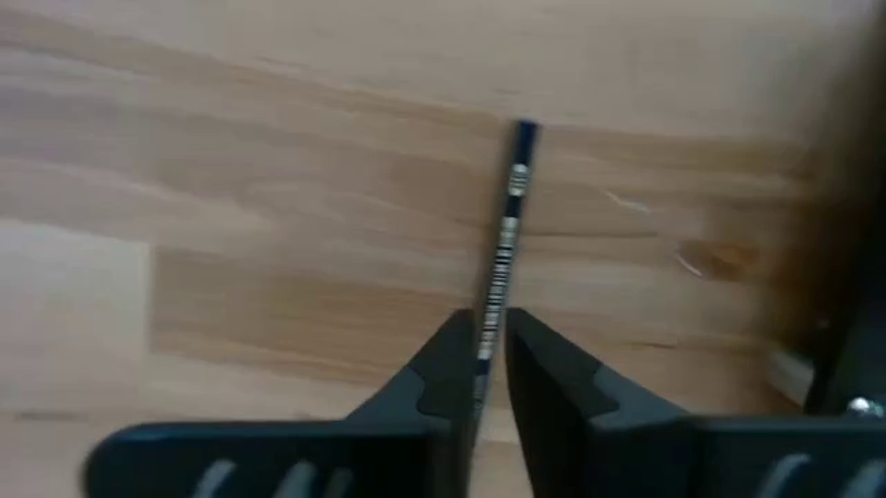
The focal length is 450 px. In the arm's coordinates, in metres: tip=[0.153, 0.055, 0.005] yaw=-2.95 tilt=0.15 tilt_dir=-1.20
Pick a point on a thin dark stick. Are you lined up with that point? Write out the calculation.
Thin dark stick: pixel (501, 237)
Where the gripper would land: (489, 298)
Error right in the picture ≈ 0.003 m
Error up in the picture ≈ 0.018 m
Picture right, in the arm's axes = (cos(yaw), sin(yaw)) = (cos(-2.95), sin(-2.95)) = (-0.982, -0.190)
Picture up, in the arm's axes = (-sin(yaw), cos(yaw)) = (0.190, -0.982)
Move = error right · picture right + error up · picture up = 0.003 · (-0.982, -0.190) + 0.018 · (0.190, -0.982) = (0.000, -0.018) m
Target = tip + move = (0.153, 0.055) + (0.000, -0.018) = (0.153, 0.037) m
Length of the move = √(0.000² + (-0.018)²) = 0.018 m
Lined up (within 0.02 m)? 0.018 < 0.02, so yes
